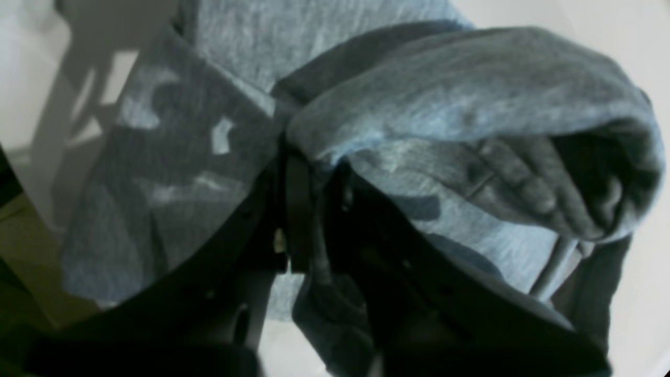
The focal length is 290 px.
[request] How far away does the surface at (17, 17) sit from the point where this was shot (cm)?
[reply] approx. 10.5 cm
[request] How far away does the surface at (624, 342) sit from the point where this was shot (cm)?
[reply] approx. 27.5 cm
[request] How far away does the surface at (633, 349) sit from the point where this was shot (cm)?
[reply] approx. 28.4 cm
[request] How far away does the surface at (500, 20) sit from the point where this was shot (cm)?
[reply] approx. 12.9 cm
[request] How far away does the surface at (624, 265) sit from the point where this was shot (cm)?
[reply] approx. 22.2 cm
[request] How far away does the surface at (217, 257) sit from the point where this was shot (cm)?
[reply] approx. 6.6 cm
